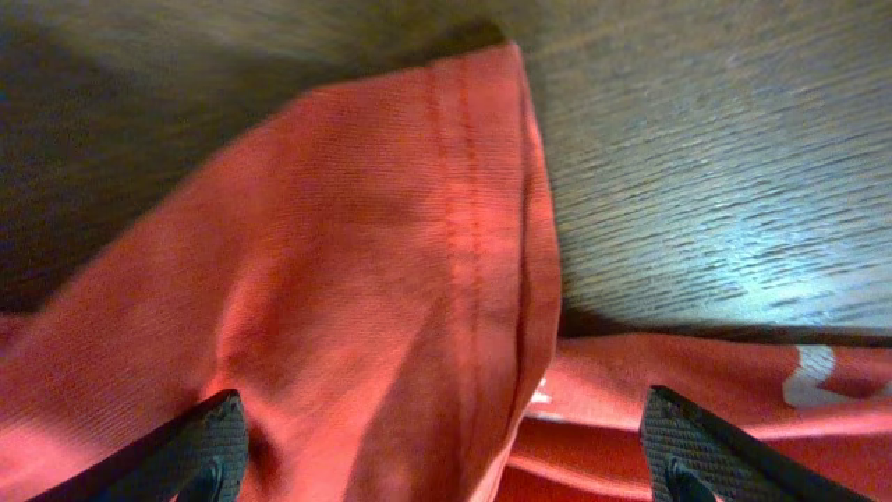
Please give the horizontal and the vertical move that line up the jaws with the shirt at [404, 279]. (Unit: centimetres) No need to be exact. Positive means left and up.
1, 2
Determine if the end effector, advanced 0.7 cm along its pointing direction, would still be short of the shirt at [404, 279].
Yes
